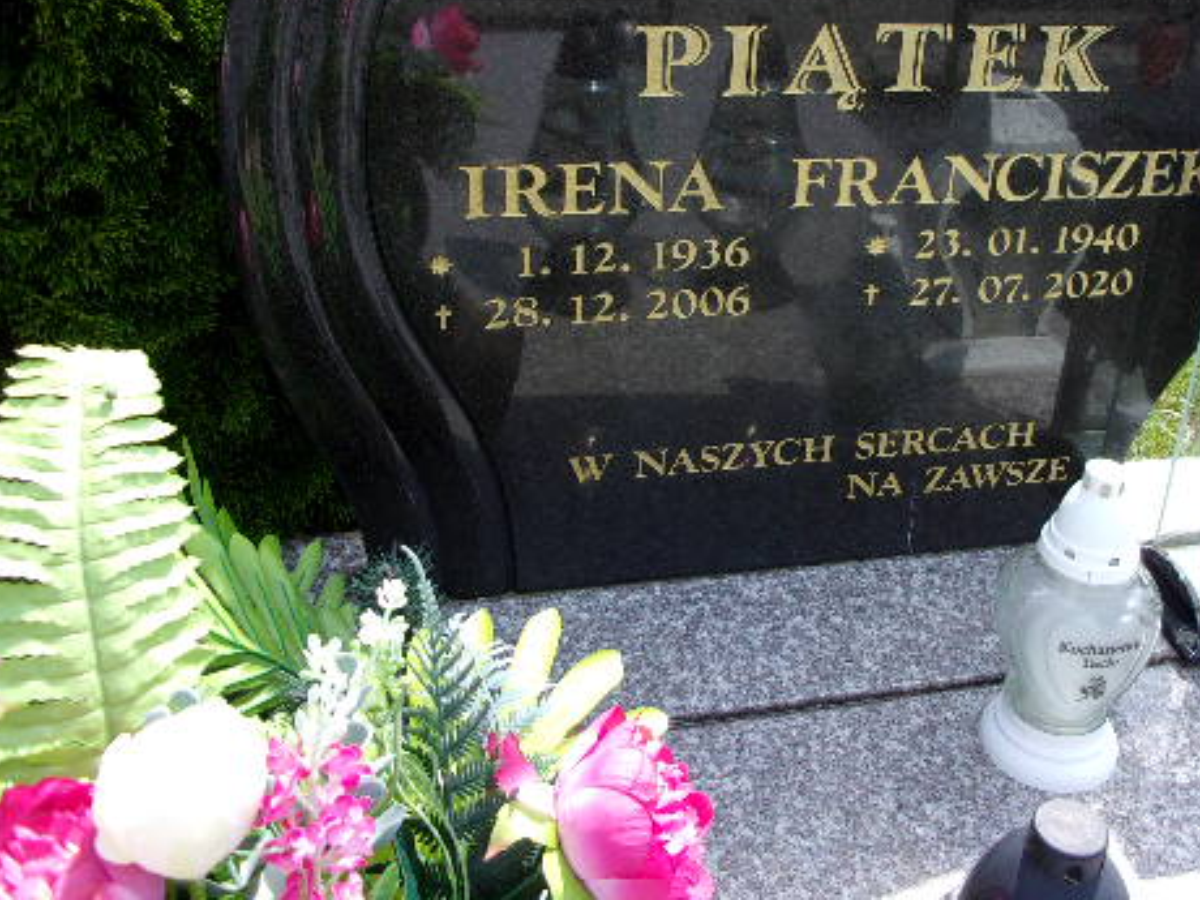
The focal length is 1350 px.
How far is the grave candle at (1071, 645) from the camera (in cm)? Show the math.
Edge pixels: (1096, 458), (1056, 794)
True span ≈ 29.5 cm
Span in pixels = √((1096 − 1056)² + (794 − 458)²) = 338 px
Depth = focal length × true span ÷ span in pixels = 1350 × 29.5 ÷ 338 = 117.8 cm
